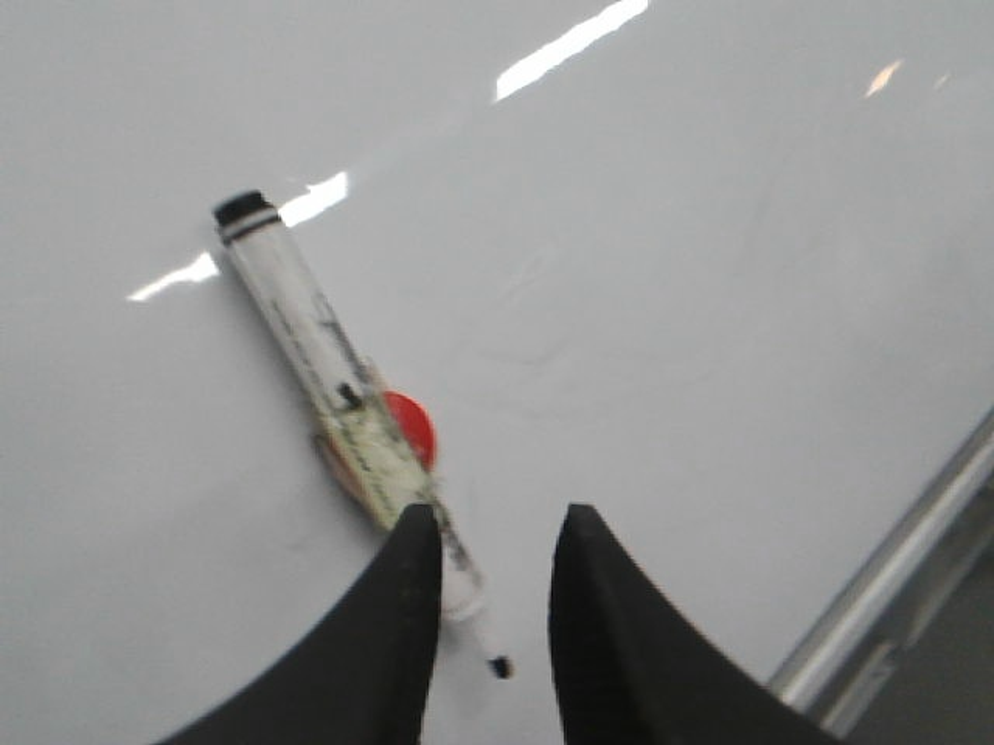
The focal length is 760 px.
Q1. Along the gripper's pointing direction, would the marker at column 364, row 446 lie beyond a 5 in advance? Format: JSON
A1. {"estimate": false}

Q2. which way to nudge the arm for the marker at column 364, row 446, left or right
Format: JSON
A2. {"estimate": "left"}

